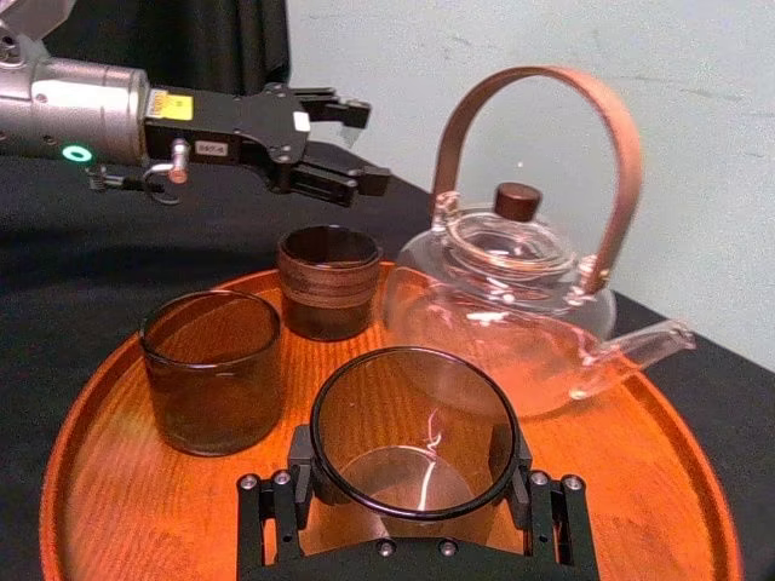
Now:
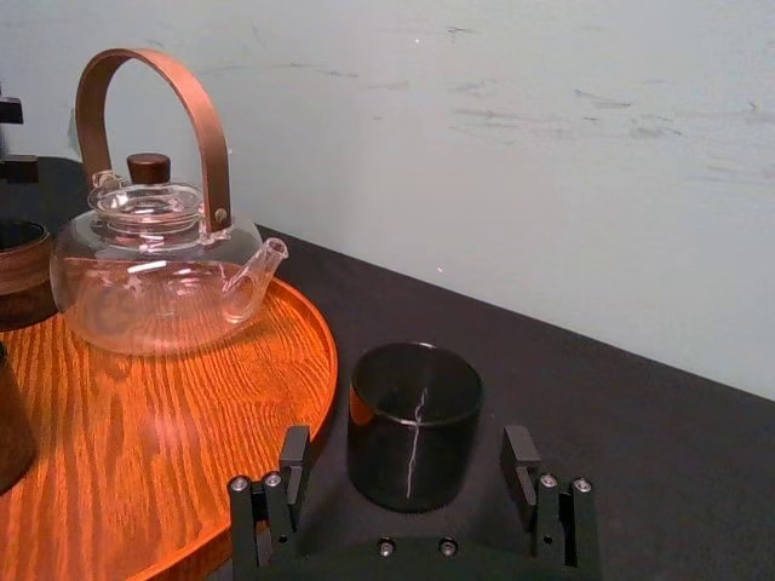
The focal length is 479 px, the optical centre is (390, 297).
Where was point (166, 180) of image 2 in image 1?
[529, 220]
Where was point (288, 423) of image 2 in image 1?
[665, 565]
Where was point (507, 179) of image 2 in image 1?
out of view
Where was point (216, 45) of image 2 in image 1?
[536, 49]
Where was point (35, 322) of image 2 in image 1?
[348, 337]
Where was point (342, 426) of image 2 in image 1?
out of view
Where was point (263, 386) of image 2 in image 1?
[614, 492]
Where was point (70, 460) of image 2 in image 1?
hidden
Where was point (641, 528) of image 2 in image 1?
out of view
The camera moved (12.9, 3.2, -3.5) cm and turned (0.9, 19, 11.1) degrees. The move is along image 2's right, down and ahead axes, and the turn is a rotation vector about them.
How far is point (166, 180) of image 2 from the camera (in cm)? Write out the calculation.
Match in image 1: (529, 220)
Lens distortion: small
Corrected for the turn = (529, 220) rotated by (-0.9, -19, -11.1) degrees = (351, 221)
Shift in x = 351 − 166 = 185 px
Pixels from centre = 351 − 390 = -39 px
Depth = (focal length × move right − pixels from centre × move ahead) / shift = (479 × 12.9 − (-39) × (-3.5)) / 185 = (6179.1 − 136.5) / 185 = 6042.6 / 185 = 32.7 cm
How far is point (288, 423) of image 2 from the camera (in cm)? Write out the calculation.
Match in image 1: (665, 565)
Lens distortion: small
Corrected for the turn = (665, 565) rotated by (-0.9, -19, -11.1) degrees = (523, 502)
Shift in x = 523 − 288 = 235 px
Pixels from centre = 523 − 390 = 133 px
Depth = (focal length × move right − pixels from centre × move ahead) / shift = (479 × 12.9 − 133 × (-3.5)) / 235 = (6179.1 − (-465.5)) / 235 = 6644.6 / 235 = 28.3 cm
